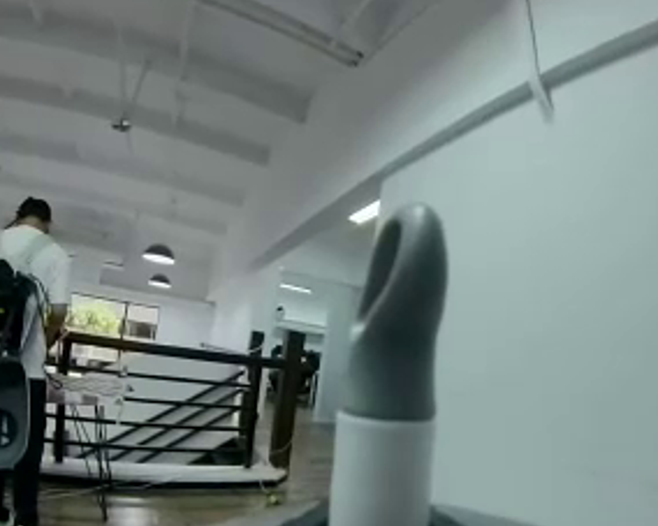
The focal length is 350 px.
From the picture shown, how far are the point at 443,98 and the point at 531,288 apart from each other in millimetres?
1062

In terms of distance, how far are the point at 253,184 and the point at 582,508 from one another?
18.833 ft

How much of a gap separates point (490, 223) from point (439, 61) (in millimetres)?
1061

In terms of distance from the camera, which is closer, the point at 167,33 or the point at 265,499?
the point at 265,499

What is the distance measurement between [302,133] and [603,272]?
3.468 meters

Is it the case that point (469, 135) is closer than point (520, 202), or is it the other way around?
point (520, 202)

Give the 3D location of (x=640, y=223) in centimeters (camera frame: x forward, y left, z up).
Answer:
(69.4, -78.0, 13.4)

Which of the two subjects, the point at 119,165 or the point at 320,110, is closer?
the point at 320,110

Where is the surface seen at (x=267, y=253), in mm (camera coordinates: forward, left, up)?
(4030, 699, 111)

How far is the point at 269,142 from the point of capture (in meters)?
4.759

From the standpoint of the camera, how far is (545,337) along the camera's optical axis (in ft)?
2.823

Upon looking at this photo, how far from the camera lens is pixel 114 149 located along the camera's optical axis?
489.0 centimetres

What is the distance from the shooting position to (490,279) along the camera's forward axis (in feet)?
3.670

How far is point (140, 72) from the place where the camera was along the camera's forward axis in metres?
3.375

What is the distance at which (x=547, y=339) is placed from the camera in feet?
2.790

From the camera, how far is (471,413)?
1.012 m

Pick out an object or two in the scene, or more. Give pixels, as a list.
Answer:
- broom handle [383, 422]

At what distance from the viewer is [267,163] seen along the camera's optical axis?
500.9 cm
